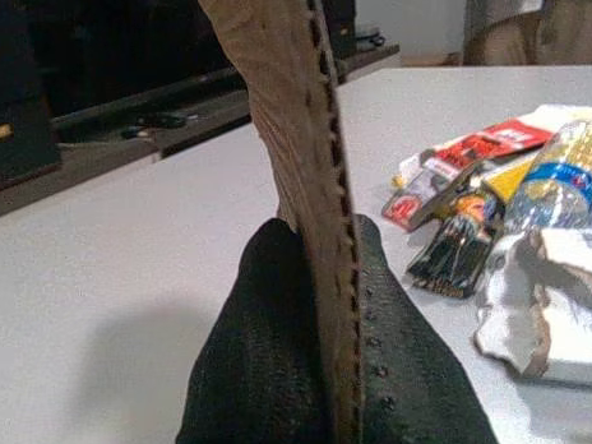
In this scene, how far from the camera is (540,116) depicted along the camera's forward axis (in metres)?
0.492

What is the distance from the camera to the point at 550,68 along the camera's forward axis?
36.50 inches

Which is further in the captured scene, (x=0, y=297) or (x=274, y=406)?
(x=0, y=297)

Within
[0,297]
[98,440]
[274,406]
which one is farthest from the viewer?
[0,297]

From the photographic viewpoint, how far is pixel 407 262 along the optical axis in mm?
393

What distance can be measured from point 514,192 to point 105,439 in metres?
0.309

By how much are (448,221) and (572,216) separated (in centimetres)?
7.6

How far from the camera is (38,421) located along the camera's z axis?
0.283 metres

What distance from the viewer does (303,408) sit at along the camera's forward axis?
61 mm

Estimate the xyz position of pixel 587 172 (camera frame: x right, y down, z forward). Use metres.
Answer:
(0.199, -0.034, 0.374)

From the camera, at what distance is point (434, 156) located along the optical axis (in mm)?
474

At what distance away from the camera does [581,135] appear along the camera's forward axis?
0.424 m

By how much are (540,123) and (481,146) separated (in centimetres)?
7.2

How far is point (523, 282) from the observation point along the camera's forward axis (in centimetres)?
30.0

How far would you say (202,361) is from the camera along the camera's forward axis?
6.7 centimetres

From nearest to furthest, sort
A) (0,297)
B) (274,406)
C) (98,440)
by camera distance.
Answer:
(274,406) < (98,440) < (0,297)

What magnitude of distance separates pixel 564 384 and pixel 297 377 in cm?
25.3

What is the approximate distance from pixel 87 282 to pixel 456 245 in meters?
0.284

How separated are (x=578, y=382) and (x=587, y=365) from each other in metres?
0.013

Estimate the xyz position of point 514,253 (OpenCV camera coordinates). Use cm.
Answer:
(12.3, 1.7, 30.8)

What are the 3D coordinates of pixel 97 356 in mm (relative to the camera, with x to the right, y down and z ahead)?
(-127, 86, 331)

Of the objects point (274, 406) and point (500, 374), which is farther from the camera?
point (500, 374)

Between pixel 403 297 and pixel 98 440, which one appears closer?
pixel 403 297
